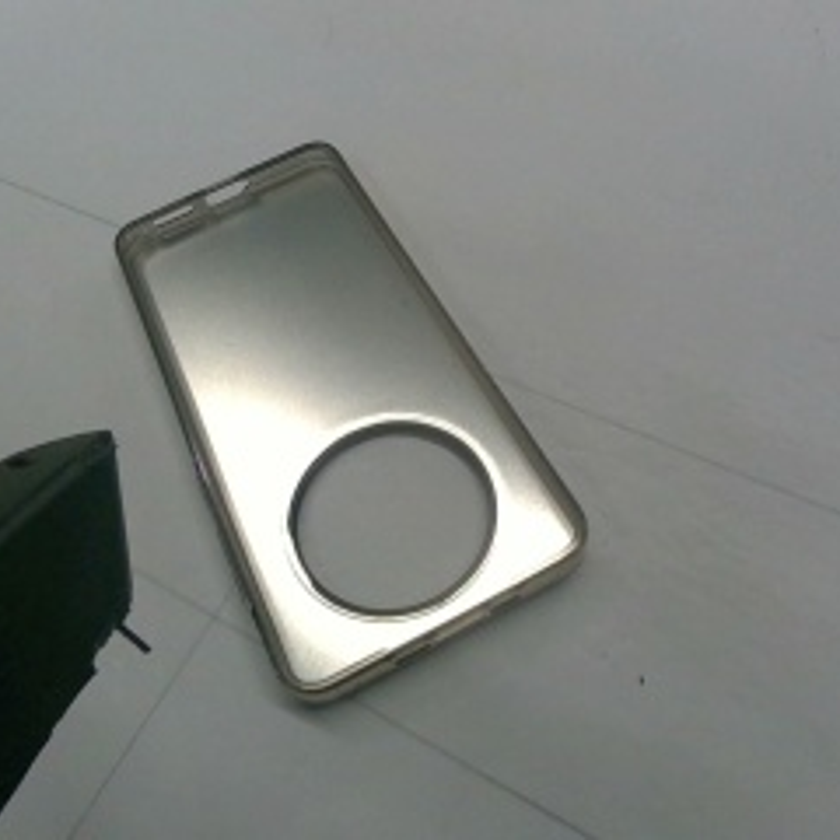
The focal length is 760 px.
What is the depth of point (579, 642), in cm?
18.0
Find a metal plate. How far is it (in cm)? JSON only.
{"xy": [313, 355], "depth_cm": 22.7}
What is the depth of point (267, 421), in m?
0.218
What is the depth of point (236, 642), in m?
0.190
